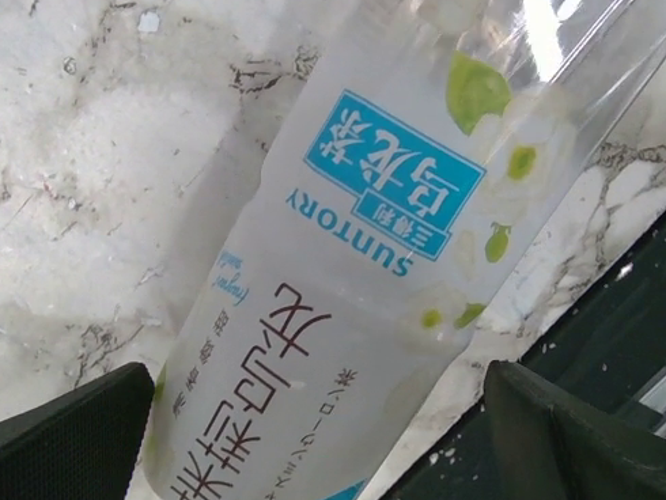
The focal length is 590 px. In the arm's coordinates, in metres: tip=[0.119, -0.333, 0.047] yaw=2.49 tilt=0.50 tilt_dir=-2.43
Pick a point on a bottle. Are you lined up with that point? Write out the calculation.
Bottle: at (485, 67)
Spot straight below the gripper: (316, 375)
Offset right in the image ≈ 0.029 m
Offset up in the image ≈ 0.074 m
Image right, in the arm's axes = (cos(yaw), sin(yaw)) = (cos(2.49), sin(2.49)) = (-0.795, 0.606)
Image up, in the arm's axes = (-sin(yaw), cos(yaw)) = (-0.606, -0.795)
Move = offset right · image right + offset up · image up = 0.029 · (-0.795, 0.606) + 0.074 · (-0.606, -0.795) = (-0.068, -0.041) m
Target = tip + move = (0.119, -0.333) + (-0.068, -0.041) = (0.051, -0.374) m
Length of the move = √((-0.068)² + (-0.041)²) = 0.079 m
Lined up (within 0.02 m)? 0.079 ≥ 0.02, so no
